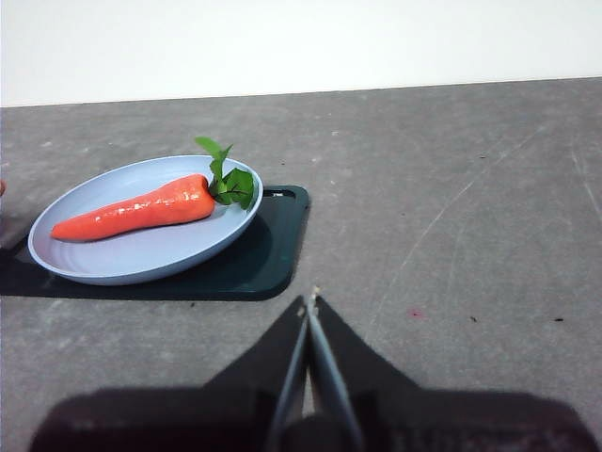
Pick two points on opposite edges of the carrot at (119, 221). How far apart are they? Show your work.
Actual span ≈ 12.9 cm
Edges: (65, 240), (208, 192)
Apparent span = √((208 − 65)² + (240 − 192)²) = 151 px
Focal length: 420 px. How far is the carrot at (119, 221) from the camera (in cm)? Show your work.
Distance = focal length × actual span ÷ apparent span = 420 × 12.9 ÷ 151 = 35.9 cm
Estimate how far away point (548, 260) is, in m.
0.322
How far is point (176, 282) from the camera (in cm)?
33.0
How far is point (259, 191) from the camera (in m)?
0.391
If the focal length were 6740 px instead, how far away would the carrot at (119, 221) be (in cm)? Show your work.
Distance = focal length × actual span ÷ apparent span = 6740 × 12.9 ÷ 151 = 575.8 cm
